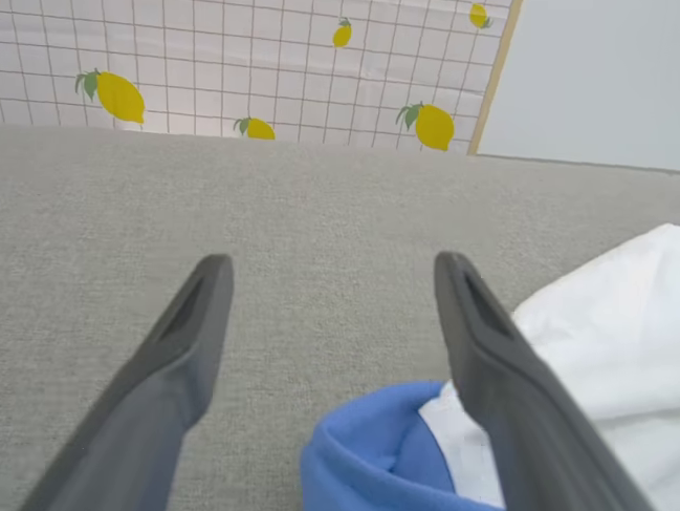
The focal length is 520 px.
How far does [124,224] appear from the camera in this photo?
0.30m

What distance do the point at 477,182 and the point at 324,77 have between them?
0.56 m

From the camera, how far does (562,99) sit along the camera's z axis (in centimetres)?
107.2

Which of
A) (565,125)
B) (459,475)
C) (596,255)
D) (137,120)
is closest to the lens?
(459,475)

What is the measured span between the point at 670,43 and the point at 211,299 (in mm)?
1247

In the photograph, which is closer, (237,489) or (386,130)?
(237,489)

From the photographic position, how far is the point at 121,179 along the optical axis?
13.62 inches

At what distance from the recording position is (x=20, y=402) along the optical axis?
19.8 centimetres

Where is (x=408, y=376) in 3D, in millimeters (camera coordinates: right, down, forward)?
(31, 55, 240)

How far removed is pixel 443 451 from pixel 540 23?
1.03 m

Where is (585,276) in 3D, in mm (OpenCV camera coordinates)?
(147, 12, 315)

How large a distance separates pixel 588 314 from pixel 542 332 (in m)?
0.04

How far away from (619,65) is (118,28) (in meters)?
0.97

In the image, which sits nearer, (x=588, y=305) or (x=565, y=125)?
(x=588, y=305)

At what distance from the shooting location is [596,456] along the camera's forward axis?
6.5 cm

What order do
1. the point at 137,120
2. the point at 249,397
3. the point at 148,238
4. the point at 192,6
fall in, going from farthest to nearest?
1. the point at 137,120
2. the point at 192,6
3. the point at 148,238
4. the point at 249,397

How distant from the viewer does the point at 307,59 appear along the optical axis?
0.89 meters

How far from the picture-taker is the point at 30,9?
0.78m

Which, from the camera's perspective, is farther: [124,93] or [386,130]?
[386,130]

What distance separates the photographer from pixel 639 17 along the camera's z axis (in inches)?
39.11

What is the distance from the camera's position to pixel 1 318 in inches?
8.98

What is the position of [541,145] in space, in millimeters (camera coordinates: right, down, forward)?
(441, -244, 1132)

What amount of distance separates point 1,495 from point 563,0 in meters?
1.10
